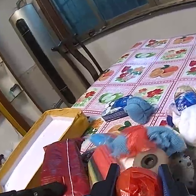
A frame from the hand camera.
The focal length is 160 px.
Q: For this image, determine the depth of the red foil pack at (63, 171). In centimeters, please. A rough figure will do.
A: 22 centimeters
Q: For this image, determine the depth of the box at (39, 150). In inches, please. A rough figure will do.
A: 18 inches
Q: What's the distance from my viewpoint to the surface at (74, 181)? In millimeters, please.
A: 202 millimeters
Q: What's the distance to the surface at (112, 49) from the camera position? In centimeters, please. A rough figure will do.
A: 177 centimeters
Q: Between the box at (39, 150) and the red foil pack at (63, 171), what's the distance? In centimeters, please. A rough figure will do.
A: 27 centimeters
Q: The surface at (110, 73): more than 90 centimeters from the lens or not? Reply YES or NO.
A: NO
